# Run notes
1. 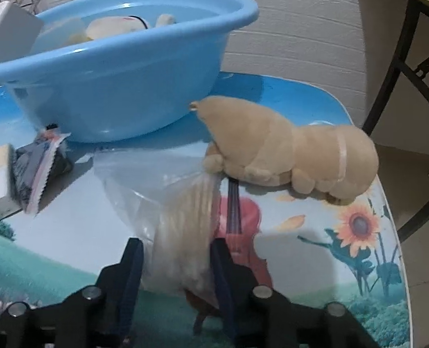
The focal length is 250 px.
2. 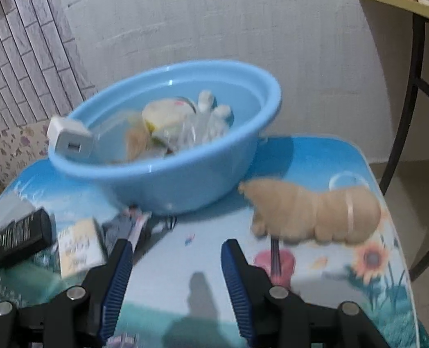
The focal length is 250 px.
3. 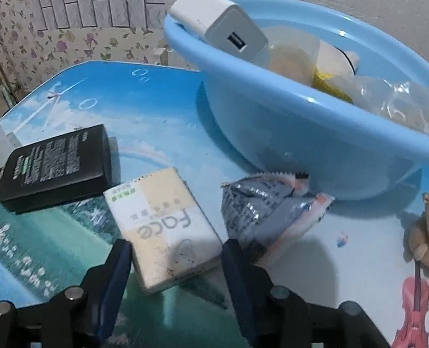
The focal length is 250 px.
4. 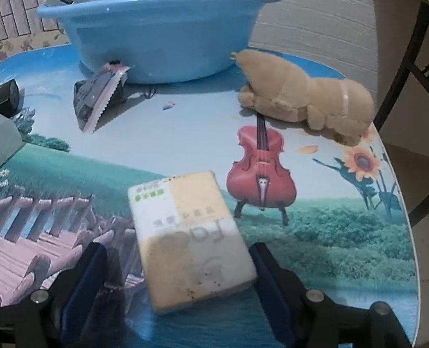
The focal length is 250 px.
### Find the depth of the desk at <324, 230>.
13.9cm

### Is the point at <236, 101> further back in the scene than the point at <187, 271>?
yes

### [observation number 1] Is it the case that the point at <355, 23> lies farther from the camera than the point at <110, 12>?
yes

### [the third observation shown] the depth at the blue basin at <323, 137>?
10.5cm

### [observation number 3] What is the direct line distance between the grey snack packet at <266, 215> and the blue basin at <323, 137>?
5.1cm

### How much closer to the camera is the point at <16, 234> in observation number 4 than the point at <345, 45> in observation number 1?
51.1cm

